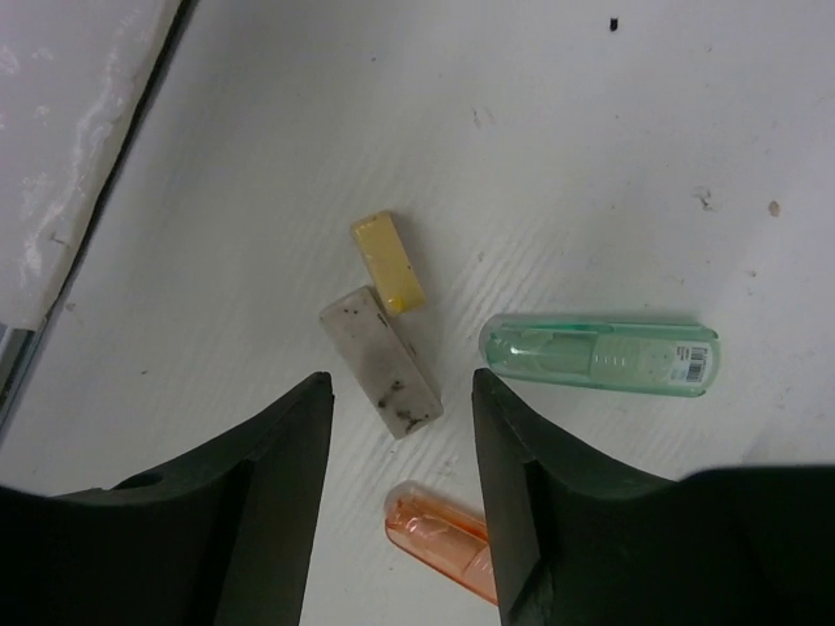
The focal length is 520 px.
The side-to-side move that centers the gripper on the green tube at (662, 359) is 0.092 meters right.
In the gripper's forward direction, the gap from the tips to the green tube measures 0.025 meters.
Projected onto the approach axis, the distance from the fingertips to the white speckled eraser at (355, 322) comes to 0.031 meters.
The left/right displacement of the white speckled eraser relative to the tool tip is 0.017 meters left.
